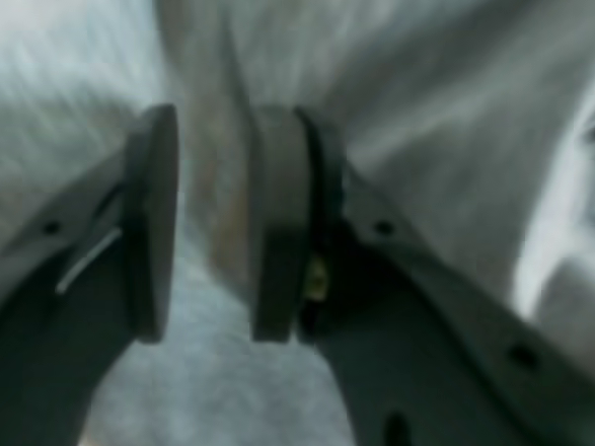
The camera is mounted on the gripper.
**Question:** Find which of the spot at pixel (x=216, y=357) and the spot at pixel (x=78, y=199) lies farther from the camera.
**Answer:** The spot at pixel (x=216, y=357)

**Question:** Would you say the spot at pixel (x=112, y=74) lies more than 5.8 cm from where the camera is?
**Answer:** Yes

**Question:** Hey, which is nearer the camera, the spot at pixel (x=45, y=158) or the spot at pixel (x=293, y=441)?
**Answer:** The spot at pixel (x=45, y=158)

